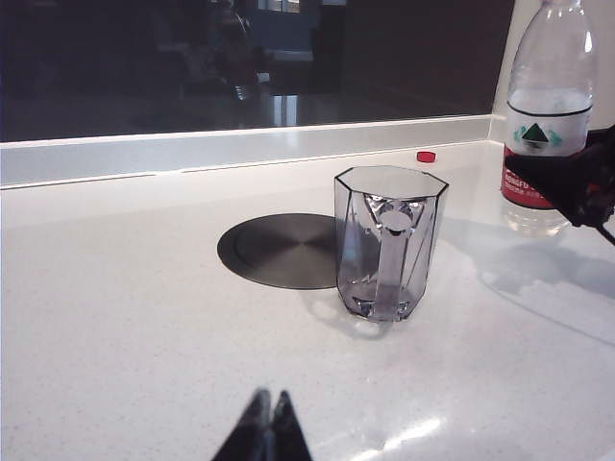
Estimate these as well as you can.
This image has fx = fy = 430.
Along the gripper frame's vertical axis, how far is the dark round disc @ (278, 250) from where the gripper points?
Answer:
down: 148 mm
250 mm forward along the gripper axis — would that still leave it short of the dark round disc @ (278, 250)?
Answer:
yes
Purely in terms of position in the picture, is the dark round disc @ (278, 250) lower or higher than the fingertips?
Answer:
higher
